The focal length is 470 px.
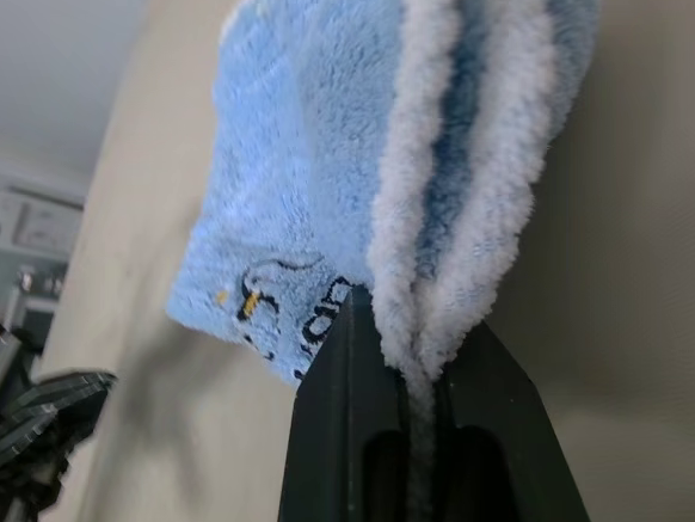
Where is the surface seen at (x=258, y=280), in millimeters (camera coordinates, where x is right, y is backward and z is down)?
(-24, -127, 5)

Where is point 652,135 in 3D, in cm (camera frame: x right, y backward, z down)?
(5.6, -8.4, -2.3)

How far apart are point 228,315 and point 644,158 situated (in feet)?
0.340

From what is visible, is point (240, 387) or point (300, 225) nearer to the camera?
point (300, 225)

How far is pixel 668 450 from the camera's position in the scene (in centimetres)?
7.5

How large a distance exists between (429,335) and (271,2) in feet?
0.367

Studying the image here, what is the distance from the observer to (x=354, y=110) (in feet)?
0.261

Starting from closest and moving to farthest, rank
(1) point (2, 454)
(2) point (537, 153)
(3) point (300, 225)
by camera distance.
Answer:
1. (2) point (537, 153)
2. (3) point (300, 225)
3. (1) point (2, 454)

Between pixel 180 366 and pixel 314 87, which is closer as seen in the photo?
pixel 314 87

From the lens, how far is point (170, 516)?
0.747 ft

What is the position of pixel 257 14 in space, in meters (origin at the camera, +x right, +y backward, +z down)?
(-0.027, -0.139, -0.074)

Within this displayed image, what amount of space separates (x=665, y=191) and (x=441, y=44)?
0.162 feet

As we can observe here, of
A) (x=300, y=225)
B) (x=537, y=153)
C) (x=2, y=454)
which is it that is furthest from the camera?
(x=2, y=454)

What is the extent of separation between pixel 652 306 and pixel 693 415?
0.018m

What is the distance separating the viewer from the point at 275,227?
0.429 feet

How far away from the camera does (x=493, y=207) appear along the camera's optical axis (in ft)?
0.202

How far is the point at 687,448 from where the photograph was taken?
0.240 ft

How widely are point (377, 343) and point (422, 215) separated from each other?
19 mm

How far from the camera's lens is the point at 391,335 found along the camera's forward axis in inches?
2.51

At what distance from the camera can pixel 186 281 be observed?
16.0 centimetres

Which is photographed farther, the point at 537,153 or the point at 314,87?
the point at 314,87

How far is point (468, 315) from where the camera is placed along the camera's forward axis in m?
0.064

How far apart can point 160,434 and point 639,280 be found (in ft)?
0.803
